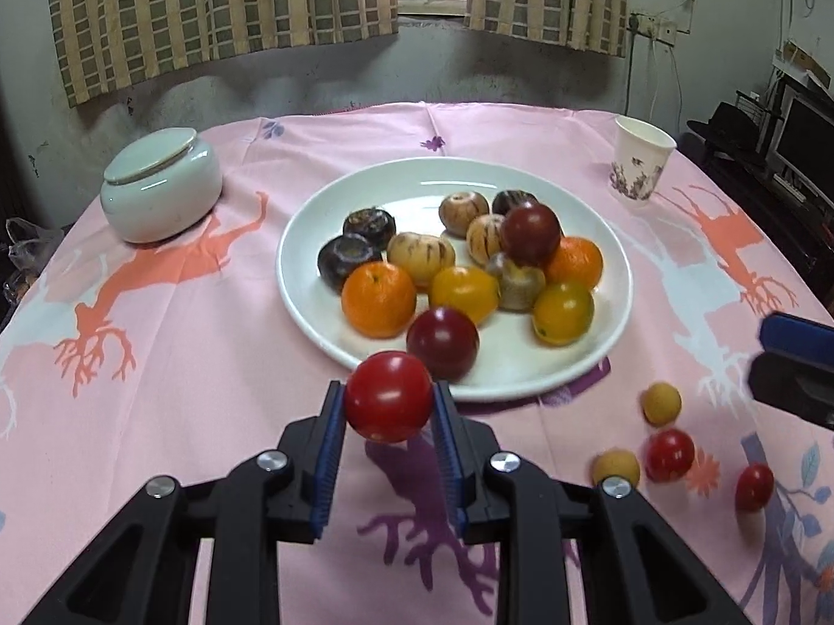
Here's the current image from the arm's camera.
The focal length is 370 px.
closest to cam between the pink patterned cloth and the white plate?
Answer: The pink patterned cloth.
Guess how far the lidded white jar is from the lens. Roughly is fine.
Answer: 29 centimeters.
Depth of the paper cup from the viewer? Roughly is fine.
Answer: 30 centimeters.
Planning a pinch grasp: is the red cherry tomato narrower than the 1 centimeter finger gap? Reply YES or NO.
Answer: NO.
